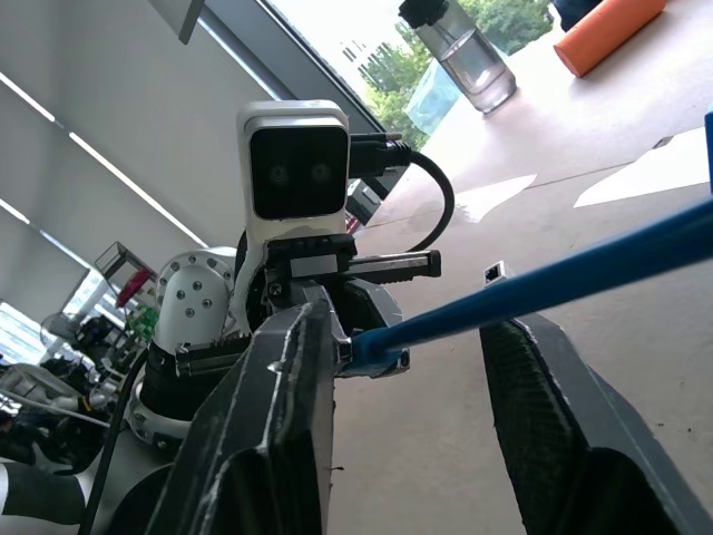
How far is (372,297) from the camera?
16.5cm

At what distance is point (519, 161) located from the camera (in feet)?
1.457

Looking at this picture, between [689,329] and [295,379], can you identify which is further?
[689,329]

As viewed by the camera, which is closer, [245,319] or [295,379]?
[295,379]

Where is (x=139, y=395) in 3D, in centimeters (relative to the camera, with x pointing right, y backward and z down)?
(-13.1, -26.9, 7.9)

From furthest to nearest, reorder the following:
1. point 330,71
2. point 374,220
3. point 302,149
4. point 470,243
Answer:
point 330,71 > point 374,220 > point 470,243 > point 302,149

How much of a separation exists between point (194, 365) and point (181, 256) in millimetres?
107

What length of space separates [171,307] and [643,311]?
0.255m

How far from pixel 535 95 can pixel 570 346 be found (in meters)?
0.555

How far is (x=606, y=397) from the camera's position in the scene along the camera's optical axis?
6.3 cm

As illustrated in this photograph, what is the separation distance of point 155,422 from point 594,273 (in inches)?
10.76

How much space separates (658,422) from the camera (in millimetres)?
181

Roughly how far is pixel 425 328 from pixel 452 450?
0.199 meters

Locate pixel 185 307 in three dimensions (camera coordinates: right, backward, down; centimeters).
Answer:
(-9.7, -25.7, 2.3)

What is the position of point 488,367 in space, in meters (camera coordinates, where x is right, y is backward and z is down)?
(0.028, -0.088, 0.020)

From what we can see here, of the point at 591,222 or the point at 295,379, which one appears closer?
the point at 295,379

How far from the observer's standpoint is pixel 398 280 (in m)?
0.195

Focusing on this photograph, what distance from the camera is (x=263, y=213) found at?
0.184 metres

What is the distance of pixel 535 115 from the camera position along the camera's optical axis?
495 mm

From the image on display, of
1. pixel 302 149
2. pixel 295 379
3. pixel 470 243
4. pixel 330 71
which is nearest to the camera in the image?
pixel 295 379

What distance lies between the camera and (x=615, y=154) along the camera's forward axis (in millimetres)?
324

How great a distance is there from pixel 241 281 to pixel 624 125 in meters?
0.323

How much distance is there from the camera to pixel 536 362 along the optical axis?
68 mm
